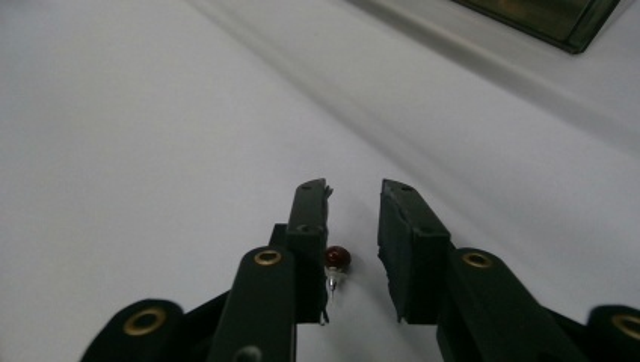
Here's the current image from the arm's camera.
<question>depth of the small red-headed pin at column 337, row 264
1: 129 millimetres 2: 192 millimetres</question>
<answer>1</answer>
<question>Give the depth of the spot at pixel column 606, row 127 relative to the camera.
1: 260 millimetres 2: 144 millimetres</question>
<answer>2</answer>
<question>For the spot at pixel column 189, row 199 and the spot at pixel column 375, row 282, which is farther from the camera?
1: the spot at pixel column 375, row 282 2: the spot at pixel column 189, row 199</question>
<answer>2</answer>
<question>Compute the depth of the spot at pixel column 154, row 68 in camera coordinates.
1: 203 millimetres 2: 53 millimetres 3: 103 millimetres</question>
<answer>1</answer>
